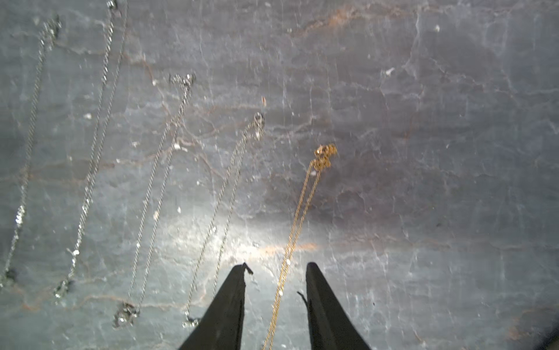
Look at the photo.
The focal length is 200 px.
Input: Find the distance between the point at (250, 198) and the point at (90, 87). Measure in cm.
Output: 15.1
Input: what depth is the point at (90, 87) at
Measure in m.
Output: 0.154
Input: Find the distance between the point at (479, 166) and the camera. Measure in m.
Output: 0.162
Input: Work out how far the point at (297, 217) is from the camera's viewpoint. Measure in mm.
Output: 162
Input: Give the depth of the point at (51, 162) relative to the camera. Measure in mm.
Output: 157
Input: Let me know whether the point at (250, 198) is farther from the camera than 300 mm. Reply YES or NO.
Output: NO.
